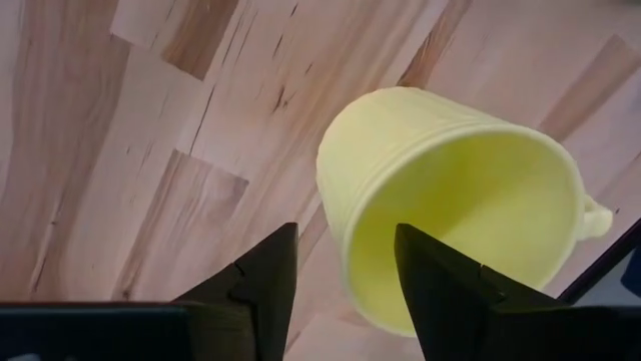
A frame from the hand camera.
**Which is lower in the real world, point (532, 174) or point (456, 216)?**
point (456, 216)

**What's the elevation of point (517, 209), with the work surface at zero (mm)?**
approximately 68 mm

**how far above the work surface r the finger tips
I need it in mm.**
approximately 86 mm

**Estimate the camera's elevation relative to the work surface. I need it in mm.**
approximately 174 mm

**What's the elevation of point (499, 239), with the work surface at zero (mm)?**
approximately 67 mm

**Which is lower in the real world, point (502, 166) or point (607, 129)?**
point (607, 129)

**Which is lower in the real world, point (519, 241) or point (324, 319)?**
point (324, 319)

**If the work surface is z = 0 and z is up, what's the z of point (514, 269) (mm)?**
approximately 79 mm

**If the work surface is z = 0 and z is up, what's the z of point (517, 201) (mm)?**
approximately 67 mm

